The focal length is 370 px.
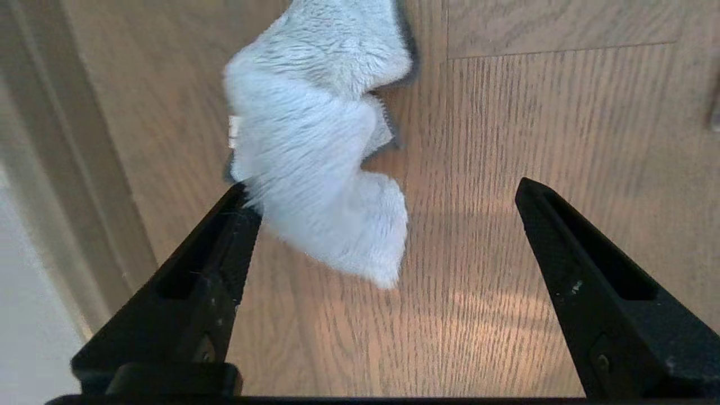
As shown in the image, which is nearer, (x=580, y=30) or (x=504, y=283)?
(x=580, y=30)

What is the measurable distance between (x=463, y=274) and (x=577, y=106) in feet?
0.471

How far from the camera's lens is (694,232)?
253mm

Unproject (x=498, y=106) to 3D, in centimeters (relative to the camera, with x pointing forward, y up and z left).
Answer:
(23.0, 6.5, -8.8)

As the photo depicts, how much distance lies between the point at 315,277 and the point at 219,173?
11.3cm

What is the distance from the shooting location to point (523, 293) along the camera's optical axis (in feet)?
0.963

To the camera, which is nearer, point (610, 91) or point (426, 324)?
point (610, 91)

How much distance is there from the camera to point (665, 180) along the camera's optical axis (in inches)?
9.42

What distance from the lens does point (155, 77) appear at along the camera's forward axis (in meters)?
0.245

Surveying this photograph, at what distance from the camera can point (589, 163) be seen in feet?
0.789

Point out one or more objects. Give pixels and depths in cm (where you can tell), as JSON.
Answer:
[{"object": "floor", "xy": [534, 141], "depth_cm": 23.8}, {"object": "crumpled cloth", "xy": [320, 169]}]

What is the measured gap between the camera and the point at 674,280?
0.272m

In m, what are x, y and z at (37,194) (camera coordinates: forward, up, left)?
(0.224, 0.009, 0.196)

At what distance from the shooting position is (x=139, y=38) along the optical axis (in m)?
0.235

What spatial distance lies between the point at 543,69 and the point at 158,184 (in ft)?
0.915

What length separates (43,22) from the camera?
22.2cm

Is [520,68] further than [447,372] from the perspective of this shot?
No

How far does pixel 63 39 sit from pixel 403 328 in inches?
12.80
